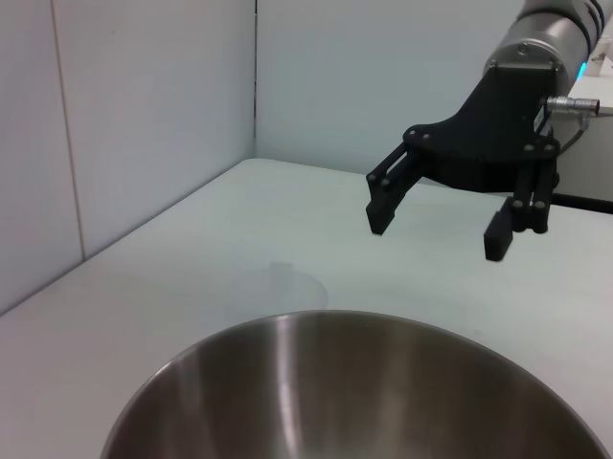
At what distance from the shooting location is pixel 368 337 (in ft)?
1.16

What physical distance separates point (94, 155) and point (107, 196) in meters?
0.05

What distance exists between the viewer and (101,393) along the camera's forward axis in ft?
1.36

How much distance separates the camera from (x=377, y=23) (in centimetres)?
77.8

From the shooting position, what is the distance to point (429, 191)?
0.80 m

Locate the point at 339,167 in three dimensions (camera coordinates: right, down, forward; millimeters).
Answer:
(60, -97, 880)

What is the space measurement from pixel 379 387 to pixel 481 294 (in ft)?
0.79

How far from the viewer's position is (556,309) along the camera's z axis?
0.54m

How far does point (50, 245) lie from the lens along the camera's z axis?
534 millimetres

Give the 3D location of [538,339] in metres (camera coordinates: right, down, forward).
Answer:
(0.200, 0.091, 0.495)

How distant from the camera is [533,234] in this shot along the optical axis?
68.5cm

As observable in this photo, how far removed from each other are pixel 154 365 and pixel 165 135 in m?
0.32

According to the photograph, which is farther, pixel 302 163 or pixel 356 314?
pixel 302 163

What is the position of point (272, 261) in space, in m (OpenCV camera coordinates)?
(-0.028, 0.031, 0.598)

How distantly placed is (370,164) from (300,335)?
54.3 centimetres

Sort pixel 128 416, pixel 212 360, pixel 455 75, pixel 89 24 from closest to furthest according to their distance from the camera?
1. pixel 128 416
2. pixel 212 360
3. pixel 89 24
4. pixel 455 75

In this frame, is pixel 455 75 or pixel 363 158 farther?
pixel 363 158

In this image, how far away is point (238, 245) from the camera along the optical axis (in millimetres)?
629

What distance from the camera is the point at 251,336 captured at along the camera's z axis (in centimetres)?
34.2

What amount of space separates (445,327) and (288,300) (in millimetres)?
140

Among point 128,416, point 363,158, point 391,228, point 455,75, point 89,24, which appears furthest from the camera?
point 363,158

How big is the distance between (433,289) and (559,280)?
0.14 metres

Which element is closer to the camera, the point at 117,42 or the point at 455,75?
the point at 117,42
